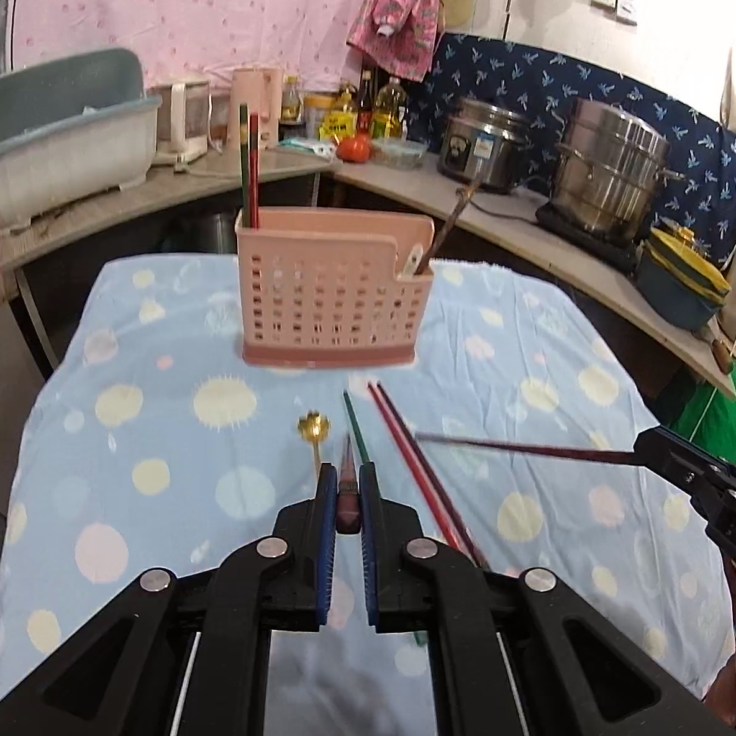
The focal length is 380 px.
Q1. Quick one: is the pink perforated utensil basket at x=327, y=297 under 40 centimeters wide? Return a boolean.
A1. True

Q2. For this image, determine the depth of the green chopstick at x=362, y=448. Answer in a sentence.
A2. The green chopstick at x=362, y=448 is at a depth of 33 centimeters.

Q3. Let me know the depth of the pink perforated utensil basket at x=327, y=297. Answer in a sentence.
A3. The pink perforated utensil basket at x=327, y=297 lies at roughly 34 centimeters from the camera.

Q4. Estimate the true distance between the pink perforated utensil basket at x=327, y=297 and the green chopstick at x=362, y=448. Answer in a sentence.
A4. A straight line from the pink perforated utensil basket at x=327, y=297 to the green chopstick at x=362, y=448 would be 14 centimeters long.

